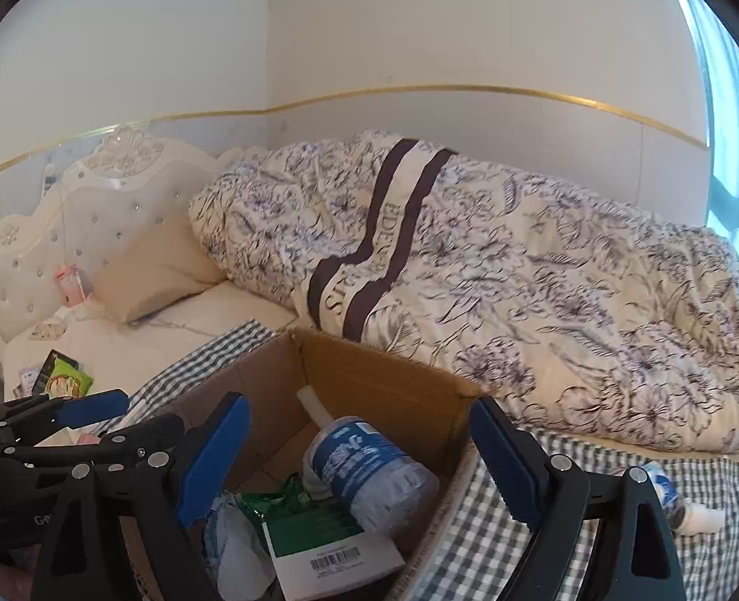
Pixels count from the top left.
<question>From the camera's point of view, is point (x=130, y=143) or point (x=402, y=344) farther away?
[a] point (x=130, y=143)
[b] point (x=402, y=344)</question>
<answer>[a]</answer>
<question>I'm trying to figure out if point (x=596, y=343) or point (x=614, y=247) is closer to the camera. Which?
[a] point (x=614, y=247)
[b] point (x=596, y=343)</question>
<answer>[b]</answer>
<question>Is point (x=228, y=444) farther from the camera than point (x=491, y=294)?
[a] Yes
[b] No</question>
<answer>[b]</answer>
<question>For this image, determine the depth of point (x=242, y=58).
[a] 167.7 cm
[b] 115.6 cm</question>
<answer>[b]</answer>
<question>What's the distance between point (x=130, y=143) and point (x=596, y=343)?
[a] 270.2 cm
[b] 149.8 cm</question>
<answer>[b]</answer>
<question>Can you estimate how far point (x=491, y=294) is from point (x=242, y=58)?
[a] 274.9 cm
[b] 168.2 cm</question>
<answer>[b]</answer>
